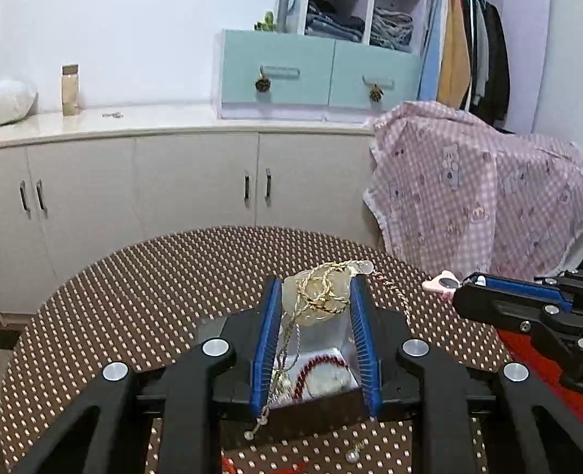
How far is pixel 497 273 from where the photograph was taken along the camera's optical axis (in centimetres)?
91.5

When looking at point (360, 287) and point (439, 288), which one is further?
point (439, 288)

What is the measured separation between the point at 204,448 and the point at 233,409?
1.8cm

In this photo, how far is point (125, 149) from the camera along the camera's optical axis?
87.3 centimetres

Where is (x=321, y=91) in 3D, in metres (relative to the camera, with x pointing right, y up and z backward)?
(0.098, 0.493, -1.061)

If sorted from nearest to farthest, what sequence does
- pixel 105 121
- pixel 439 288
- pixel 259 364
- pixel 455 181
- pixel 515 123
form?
1. pixel 259 364
2. pixel 439 288
3. pixel 455 181
4. pixel 105 121
5. pixel 515 123

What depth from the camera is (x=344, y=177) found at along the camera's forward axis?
113.5 centimetres

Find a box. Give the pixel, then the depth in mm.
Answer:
(314, 404), 220 mm

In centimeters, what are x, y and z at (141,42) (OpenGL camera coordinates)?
(-62.7, 76.3, -109.1)

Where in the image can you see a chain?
(322, 293)

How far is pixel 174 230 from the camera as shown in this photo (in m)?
1.04

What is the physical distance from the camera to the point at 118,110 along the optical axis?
43.88 inches

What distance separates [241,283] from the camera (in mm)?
432

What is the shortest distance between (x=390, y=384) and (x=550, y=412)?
0.128ft

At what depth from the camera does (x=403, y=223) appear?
112.0 centimetres

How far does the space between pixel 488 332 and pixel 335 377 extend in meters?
0.21

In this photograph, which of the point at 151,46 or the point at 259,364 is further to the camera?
the point at 151,46

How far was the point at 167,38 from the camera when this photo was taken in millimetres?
1116

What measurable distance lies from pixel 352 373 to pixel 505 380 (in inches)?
10.45
